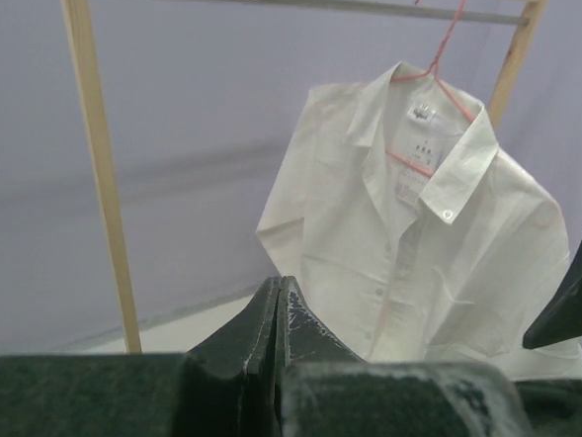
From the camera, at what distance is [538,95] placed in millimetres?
764

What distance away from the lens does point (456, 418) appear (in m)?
0.03

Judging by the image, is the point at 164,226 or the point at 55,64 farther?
the point at 164,226

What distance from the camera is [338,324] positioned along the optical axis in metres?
0.65

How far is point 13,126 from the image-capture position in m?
0.48

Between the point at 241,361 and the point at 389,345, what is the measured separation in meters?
0.64

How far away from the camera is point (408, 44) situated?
0.75 m

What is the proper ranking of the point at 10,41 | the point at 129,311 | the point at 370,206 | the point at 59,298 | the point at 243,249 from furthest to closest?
the point at 243,249
the point at 59,298
the point at 370,206
the point at 10,41
the point at 129,311

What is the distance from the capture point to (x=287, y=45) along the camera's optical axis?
0.62m

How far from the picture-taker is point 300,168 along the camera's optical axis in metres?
0.65

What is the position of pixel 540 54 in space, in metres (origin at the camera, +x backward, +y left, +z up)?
(-0.744, -0.498, 0.326)

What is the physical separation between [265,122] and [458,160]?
35.1 cm

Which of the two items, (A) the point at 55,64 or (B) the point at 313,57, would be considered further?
(B) the point at 313,57

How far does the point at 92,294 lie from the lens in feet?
2.15

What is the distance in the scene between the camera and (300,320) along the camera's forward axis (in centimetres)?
9.7

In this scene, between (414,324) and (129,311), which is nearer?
(129,311)

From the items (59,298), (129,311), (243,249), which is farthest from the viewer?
(243,249)

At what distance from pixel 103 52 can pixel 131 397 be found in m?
0.56

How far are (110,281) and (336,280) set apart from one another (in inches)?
15.23

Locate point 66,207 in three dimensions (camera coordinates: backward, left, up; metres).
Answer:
(-0.565, 0.327, 0.017)

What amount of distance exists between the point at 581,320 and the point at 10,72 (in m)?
0.63

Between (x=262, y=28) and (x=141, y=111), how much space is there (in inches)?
8.67

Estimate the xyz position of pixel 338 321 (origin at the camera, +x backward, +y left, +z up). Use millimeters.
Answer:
(-654, -81, -176)
